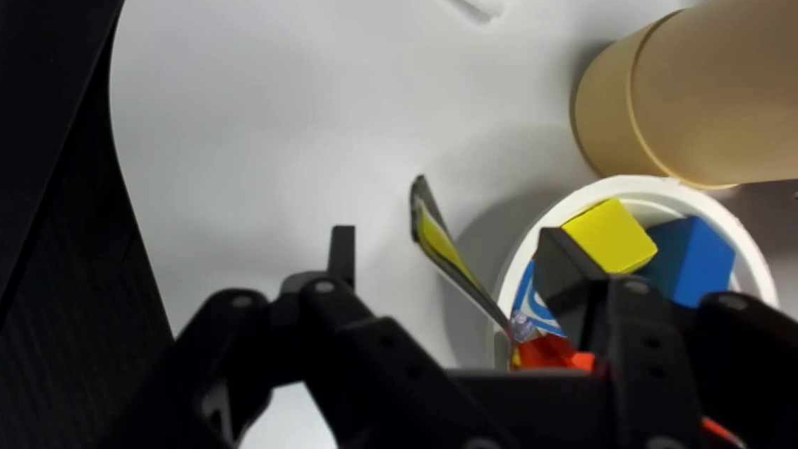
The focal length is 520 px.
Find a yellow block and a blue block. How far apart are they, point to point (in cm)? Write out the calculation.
Yellow block: at (605, 229), depth ≈ 23.8 cm
Blue block: at (689, 267), depth ≈ 23.5 cm
Difference in the image plane ≈ 4.1 cm
Depth difference = 23.8 − 23.5 = 0.3 cm
Total distance = √(difference in the image plane² + depth difference²) = √(4.1² + 0.3²) = 4.1 cm
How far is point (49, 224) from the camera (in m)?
0.267
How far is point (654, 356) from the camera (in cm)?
9.1
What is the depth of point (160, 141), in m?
0.256
